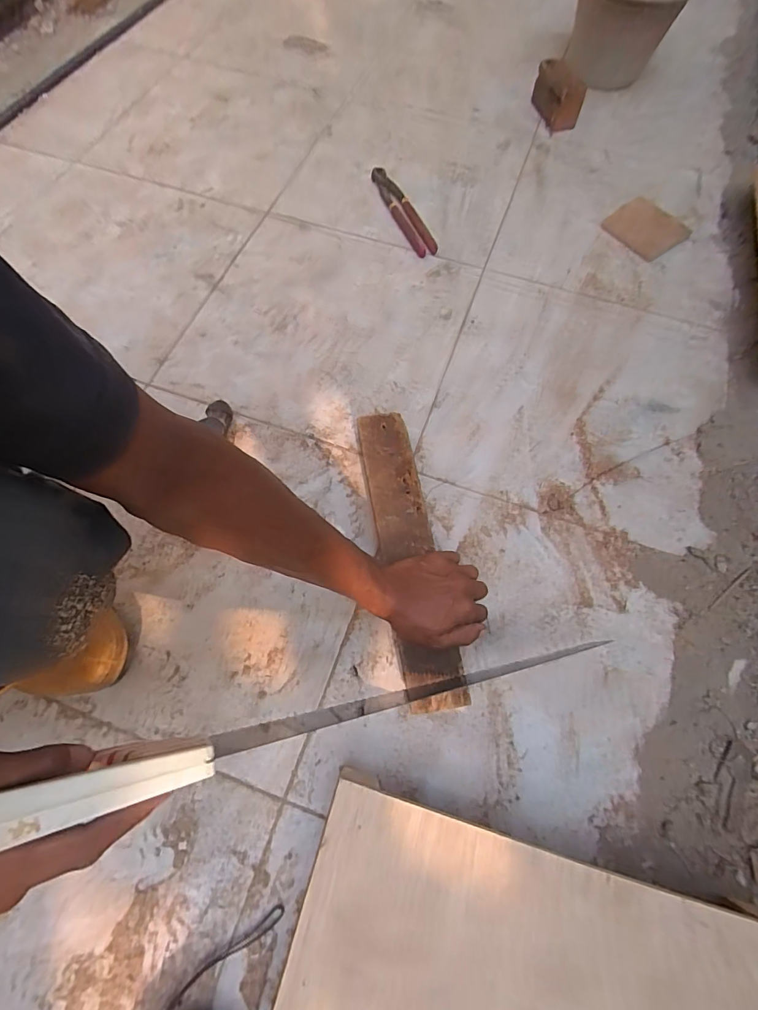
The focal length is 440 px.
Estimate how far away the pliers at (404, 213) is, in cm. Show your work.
Edge pixels: (374, 167), (433, 256)
True size across the view ≈ 19.0 cm
Size in pixels = √((433 − 374)² + (256 − 167)²) = 107 px
Distance from the camera = focal length × true size / size in pixels = 440 × 19.0 / 107 = 78.1 cm
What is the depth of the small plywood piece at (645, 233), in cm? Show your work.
Edge pixels: (619, 207), (674, 247)
True size across the view ≈ 11.9 cm
Size in pixels = √((674 − 619)² + (247 − 207)²) = 68 px
Distance from the camera = focal length × true size / size in pixels = 440 × 11.9 / 68 = 77.0 cm
